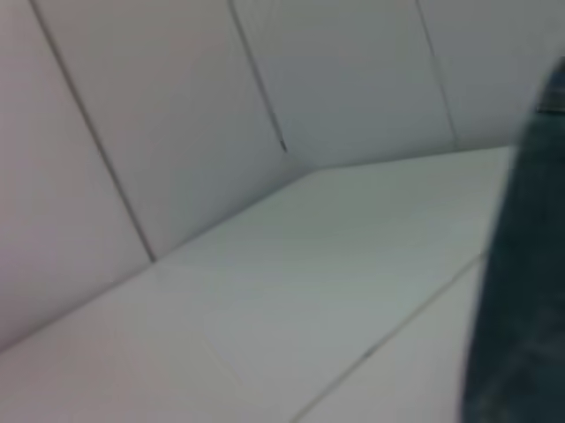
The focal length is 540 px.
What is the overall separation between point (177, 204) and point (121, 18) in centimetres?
32.5

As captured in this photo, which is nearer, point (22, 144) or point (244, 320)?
point (244, 320)

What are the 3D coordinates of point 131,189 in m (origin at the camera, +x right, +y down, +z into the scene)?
(-0.245, -0.042, 0.916)

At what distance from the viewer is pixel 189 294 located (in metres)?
0.726

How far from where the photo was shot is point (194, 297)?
2.316ft

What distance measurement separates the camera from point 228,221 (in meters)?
1.040

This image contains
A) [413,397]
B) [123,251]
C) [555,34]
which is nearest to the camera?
[413,397]

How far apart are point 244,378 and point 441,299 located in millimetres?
181

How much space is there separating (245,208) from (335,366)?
0.671 meters

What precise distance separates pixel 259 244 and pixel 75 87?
0.386 meters

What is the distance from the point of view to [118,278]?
90.0cm

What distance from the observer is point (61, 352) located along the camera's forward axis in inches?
27.83

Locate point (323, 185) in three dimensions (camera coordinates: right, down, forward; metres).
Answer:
(0.089, -0.056, 1.020)

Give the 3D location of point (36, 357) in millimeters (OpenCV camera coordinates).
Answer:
(-321, 191, 726)

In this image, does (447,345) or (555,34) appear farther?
(555,34)

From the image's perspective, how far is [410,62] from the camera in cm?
88.7

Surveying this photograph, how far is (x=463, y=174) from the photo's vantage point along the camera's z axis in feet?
2.485

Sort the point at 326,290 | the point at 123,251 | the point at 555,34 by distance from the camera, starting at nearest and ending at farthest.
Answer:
the point at 326,290
the point at 555,34
the point at 123,251

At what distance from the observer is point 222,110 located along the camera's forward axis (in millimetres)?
1045

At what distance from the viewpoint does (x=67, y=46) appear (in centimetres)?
84.7

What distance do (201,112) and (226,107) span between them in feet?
0.193

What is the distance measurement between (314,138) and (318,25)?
8.81 inches
